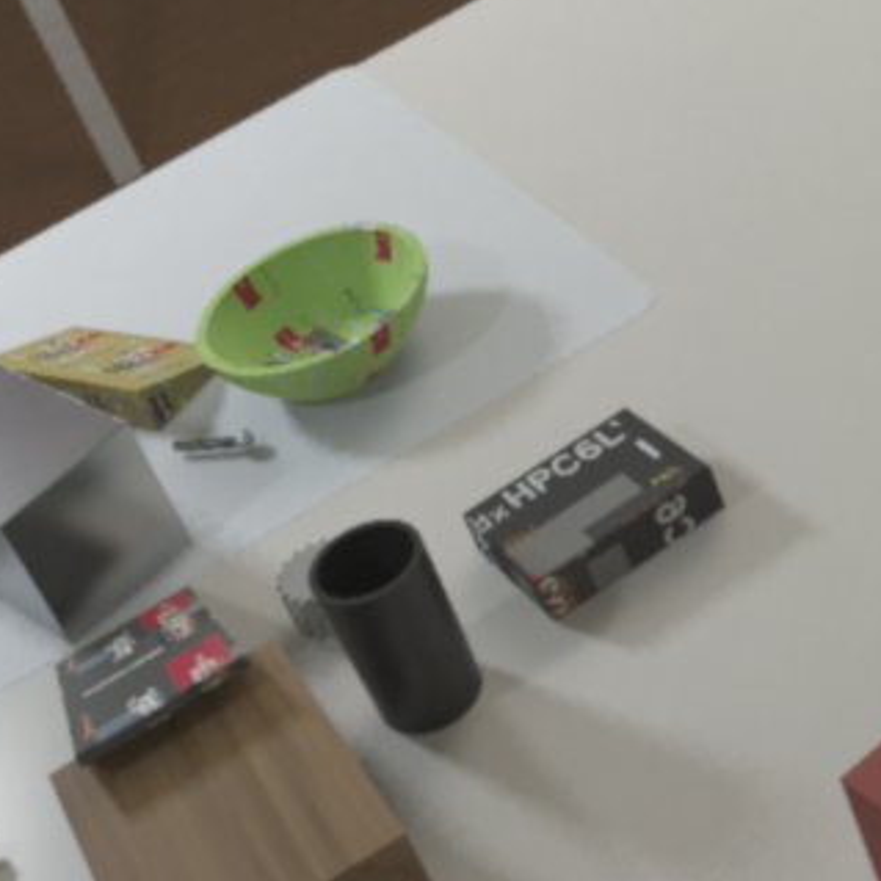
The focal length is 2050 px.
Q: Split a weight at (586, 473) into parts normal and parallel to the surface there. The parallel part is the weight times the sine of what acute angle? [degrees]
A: 0
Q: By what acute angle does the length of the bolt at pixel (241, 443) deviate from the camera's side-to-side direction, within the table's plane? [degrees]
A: 19
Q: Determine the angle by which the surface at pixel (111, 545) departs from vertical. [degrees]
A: 0
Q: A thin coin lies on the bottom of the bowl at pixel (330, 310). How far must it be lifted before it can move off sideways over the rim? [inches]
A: 1.1
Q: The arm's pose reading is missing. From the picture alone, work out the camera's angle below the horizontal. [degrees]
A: 34
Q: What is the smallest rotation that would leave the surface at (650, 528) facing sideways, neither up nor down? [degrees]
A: 1
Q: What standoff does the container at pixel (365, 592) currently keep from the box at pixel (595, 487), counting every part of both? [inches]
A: 1.1
